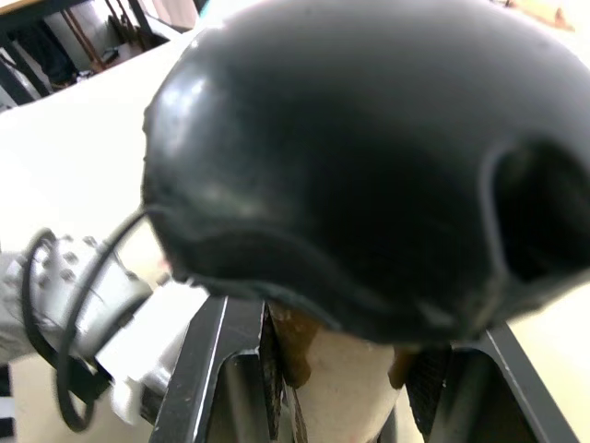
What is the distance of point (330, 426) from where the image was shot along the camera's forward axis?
7.5cm

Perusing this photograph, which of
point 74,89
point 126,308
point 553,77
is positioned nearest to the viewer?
point 553,77

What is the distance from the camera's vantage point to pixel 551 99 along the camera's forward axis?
0.047 meters

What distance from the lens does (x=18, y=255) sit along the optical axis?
20.6 centimetres

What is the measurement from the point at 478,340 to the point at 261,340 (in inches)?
1.44

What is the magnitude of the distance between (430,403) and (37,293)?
20.8cm

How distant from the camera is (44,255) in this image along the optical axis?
0.202 metres

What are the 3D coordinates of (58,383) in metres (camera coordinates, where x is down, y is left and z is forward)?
(0.073, 0.106, 0.159)

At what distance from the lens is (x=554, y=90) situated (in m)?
0.048

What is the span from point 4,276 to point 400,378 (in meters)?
0.219

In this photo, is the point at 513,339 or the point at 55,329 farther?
the point at 55,329

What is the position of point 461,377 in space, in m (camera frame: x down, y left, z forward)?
(0.027, -0.028, 0.061)

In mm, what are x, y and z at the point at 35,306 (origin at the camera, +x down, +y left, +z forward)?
(47, 139, 190)

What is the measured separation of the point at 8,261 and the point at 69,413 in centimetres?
9.6

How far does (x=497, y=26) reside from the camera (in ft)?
0.163

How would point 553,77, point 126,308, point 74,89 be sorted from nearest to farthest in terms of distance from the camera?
point 553,77 < point 126,308 < point 74,89

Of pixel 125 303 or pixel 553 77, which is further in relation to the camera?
pixel 125 303

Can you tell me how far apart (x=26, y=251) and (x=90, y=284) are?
2.42 inches

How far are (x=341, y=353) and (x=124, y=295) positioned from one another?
16.5 centimetres

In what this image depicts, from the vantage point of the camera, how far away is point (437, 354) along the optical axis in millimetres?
63

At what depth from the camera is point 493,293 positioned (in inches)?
1.97

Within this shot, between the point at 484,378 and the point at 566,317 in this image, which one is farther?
the point at 566,317

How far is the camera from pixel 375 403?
0.232 ft
